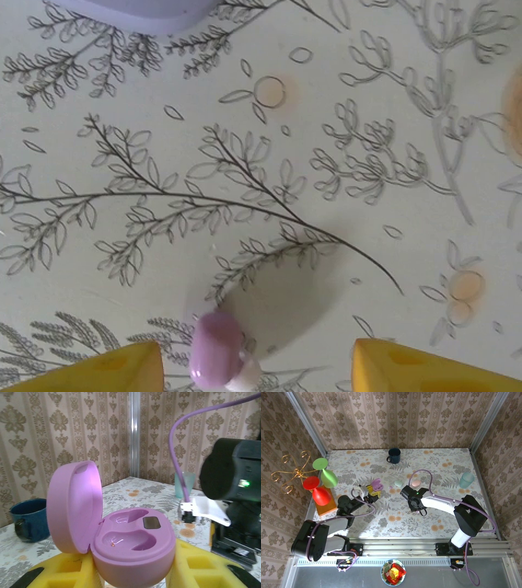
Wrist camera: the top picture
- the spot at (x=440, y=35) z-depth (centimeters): 13.1
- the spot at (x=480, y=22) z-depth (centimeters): 13.3
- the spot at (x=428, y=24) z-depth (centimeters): 13.0
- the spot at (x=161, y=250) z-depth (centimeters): 12.3
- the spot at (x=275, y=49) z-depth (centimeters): 12.1
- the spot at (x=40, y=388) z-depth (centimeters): 7.0
